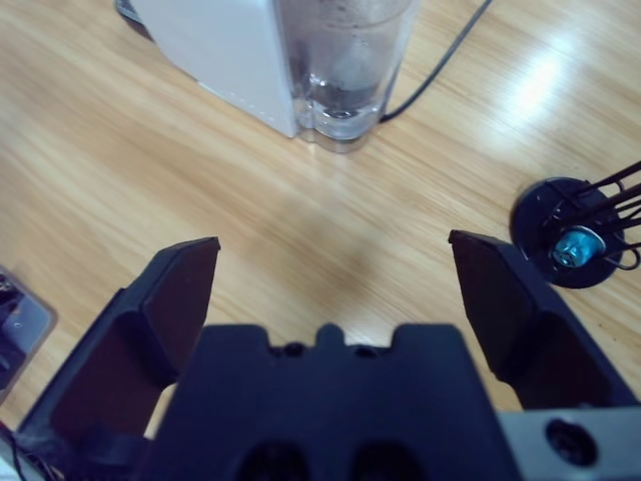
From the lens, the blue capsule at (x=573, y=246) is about 252 mm away.
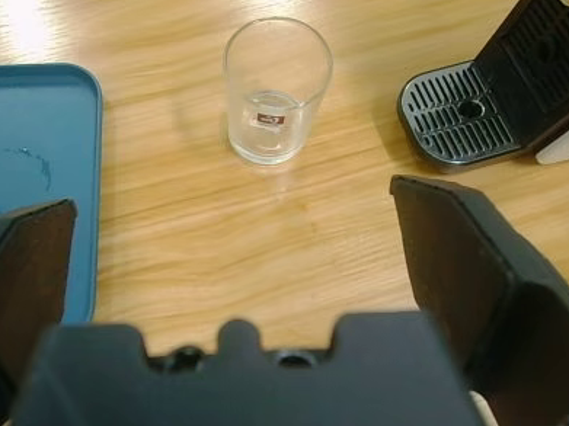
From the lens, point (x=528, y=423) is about 82 mm away.
